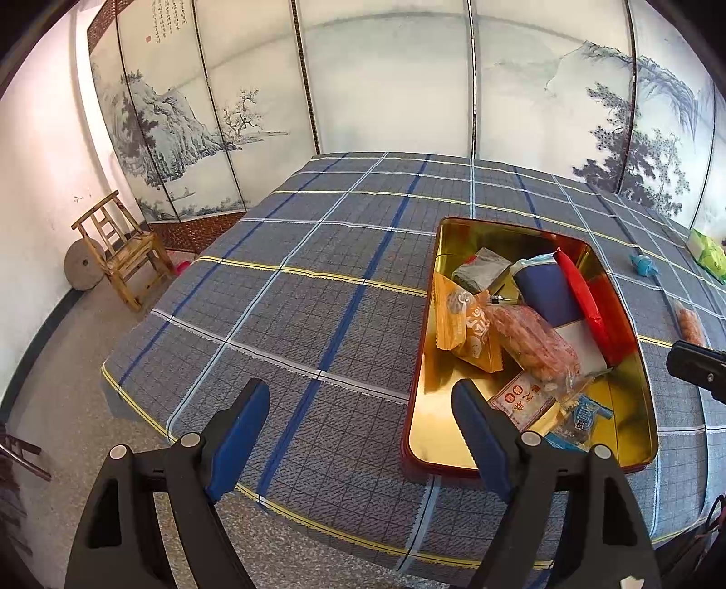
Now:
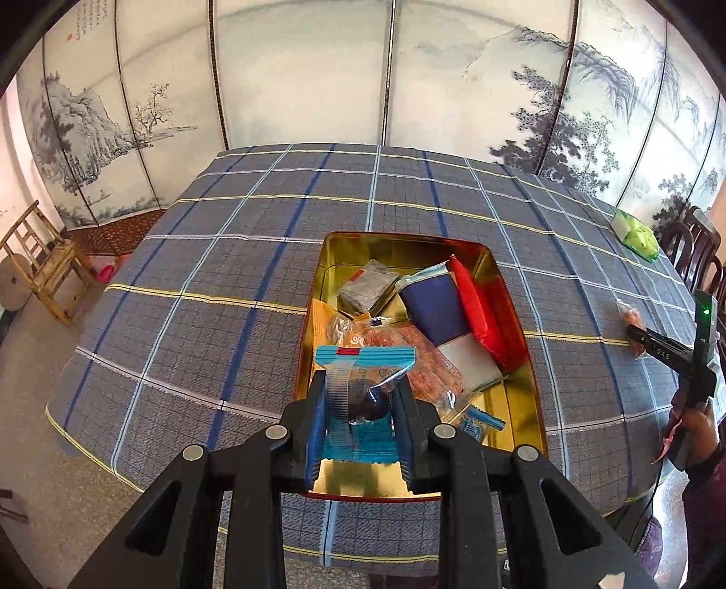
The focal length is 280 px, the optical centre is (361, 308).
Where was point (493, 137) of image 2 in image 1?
[575, 157]
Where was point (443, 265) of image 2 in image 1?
[552, 256]
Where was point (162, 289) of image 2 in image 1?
[258, 263]
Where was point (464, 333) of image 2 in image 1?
[576, 319]
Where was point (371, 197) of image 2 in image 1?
[471, 200]
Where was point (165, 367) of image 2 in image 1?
[256, 332]
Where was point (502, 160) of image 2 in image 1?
[584, 179]
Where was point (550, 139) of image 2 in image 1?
[627, 159]
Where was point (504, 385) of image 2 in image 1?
[607, 380]
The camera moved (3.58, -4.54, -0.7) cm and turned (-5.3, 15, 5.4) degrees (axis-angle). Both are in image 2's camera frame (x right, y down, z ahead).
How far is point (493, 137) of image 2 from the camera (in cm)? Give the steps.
Match in image 1: (575, 157)
Lens distortion: too large to triangulate
Depth by eye ≈ 63.6 cm
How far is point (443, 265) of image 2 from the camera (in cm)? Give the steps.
Match in image 1: (552, 256)
Lens distortion: too large to triangulate
Depth by eye ≈ 26.2 cm
